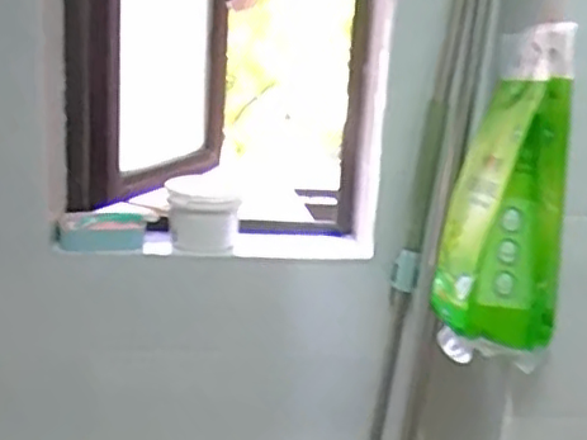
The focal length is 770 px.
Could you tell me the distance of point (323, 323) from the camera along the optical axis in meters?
1.423

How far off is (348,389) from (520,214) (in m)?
0.655

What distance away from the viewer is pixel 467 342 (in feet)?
3.391

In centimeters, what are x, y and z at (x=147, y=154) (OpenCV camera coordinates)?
(-28.1, -12.7, 147.3)

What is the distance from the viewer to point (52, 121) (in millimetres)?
1191

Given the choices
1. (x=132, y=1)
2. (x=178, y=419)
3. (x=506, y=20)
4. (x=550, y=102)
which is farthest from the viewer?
(x=178, y=419)

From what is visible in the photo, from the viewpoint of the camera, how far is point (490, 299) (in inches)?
39.99

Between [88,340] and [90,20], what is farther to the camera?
[88,340]

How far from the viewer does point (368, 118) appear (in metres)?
1.282

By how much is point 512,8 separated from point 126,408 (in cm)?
99.8

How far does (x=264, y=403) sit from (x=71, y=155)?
0.647 meters

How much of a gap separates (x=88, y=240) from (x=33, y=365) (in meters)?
0.414

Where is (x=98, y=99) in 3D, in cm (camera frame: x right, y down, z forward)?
(-32.1, -19.8, 125.3)

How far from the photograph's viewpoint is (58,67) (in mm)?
1167

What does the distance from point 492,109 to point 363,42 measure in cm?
30.3

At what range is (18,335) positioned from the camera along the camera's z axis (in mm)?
1425

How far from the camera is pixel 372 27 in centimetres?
124.4

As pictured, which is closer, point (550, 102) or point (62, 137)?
point (550, 102)

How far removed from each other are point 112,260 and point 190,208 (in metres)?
0.162

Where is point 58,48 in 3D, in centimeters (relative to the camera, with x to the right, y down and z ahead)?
(-35.8, -26.1, 116.1)

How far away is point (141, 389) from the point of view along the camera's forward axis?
1472mm

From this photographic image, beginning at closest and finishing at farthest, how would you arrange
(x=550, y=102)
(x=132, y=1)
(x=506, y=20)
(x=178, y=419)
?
1. (x=550, y=102)
2. (x=506, y=20)
3. (x=132, y=1)
4. (x=178, y=419)
